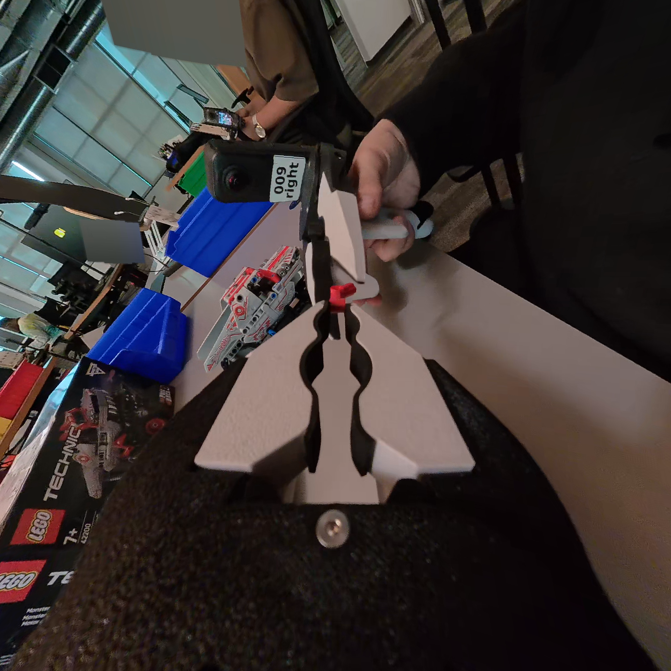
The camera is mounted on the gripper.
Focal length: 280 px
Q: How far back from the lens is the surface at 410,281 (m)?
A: approx. 0.279 m
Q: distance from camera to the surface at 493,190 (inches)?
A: approx. 40.0 in
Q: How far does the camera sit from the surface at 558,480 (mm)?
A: approx. 147 mm
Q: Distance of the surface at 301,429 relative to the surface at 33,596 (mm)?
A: approx. 360 mm
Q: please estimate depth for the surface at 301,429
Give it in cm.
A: approx. 7.2 cm
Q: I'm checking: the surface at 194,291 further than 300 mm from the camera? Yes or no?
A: yes
